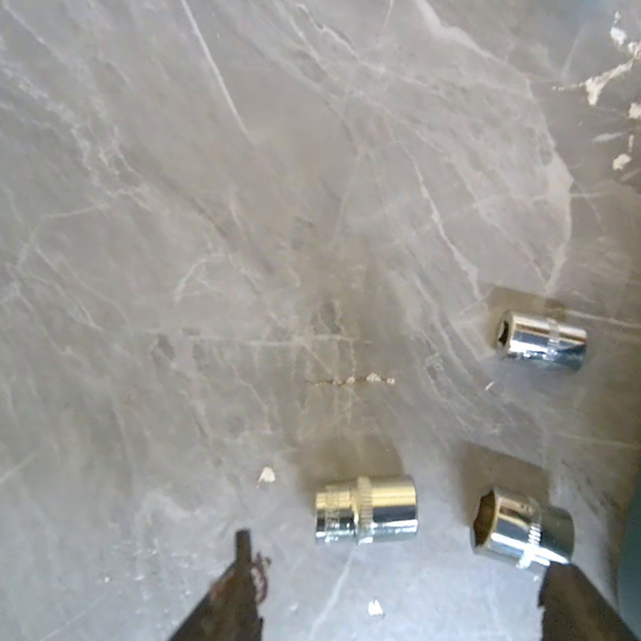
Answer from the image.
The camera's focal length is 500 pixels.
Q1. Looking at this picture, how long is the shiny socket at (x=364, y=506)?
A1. 1.2 inches.

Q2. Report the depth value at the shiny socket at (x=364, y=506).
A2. 5.7 inches.

